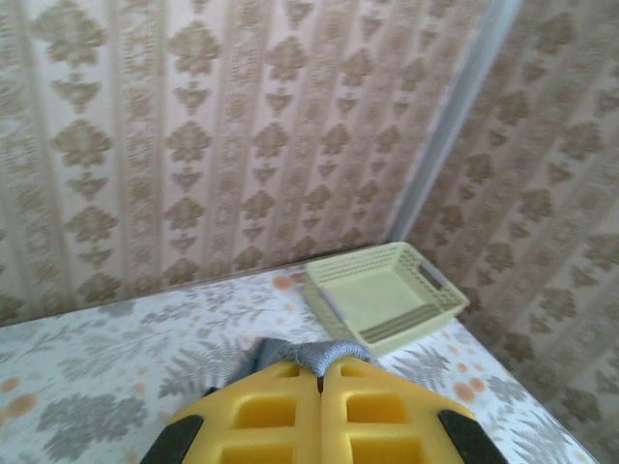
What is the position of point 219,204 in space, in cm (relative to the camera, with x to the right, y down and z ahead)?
(-16.8, -5.1, 67.6)

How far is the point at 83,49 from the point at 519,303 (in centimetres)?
85.6

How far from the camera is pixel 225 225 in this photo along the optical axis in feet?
2.341

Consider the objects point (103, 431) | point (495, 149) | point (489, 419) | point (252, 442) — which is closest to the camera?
point (252, 442)

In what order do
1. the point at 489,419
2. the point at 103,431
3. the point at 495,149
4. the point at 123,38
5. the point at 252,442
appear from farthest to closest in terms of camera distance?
the point at 495,149 → the point at 489,419 → the point at 103,431 → the point at 123,38 → the point at 252,442

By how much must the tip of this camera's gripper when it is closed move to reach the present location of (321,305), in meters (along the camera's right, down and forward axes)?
(0.015, 0.105, 0.626)

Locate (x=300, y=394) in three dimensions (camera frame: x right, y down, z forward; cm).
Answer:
(-0.2, 3.1, 7.1)

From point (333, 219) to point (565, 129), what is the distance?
0.480m

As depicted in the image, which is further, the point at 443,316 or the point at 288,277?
the point at 288,277

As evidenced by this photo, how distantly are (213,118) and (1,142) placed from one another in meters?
0.262

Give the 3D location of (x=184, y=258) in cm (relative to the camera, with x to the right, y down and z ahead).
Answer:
(-24.3, 4.9, 71.0)

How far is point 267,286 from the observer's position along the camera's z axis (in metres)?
0.784

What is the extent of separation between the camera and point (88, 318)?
62.3 centimetres

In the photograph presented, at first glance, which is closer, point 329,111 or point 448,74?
point 329,111

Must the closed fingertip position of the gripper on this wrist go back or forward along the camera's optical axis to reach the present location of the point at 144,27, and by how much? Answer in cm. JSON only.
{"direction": "forward", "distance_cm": 35.8}

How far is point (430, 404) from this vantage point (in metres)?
0.066

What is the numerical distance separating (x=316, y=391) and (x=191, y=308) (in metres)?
0.668

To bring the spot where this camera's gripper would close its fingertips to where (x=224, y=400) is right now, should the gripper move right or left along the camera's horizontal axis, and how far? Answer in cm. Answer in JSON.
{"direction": "left", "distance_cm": 1.8}

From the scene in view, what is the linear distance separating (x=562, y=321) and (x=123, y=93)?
83.3 centimetres

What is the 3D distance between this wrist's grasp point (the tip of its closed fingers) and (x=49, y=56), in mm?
502

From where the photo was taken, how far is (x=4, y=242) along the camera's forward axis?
1.706 ft

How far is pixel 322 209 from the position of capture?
0.833m

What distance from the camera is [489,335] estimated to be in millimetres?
846

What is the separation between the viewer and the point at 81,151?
50.1cm

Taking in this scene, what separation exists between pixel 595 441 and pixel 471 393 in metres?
0.247

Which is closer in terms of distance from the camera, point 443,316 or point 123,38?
point 123,38

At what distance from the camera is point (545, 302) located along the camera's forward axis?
2.402 ft
